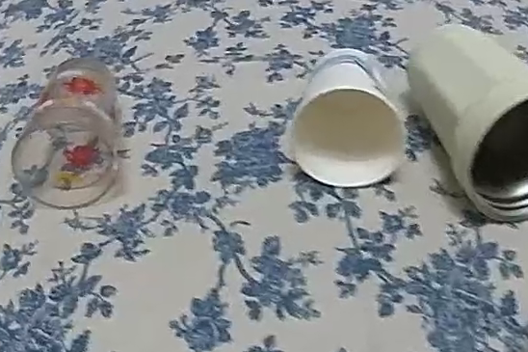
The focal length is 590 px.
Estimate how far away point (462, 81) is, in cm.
34.1
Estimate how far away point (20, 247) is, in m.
0.342
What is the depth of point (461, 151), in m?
0.324
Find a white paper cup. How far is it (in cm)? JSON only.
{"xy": [349, 125], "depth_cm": 35.4}
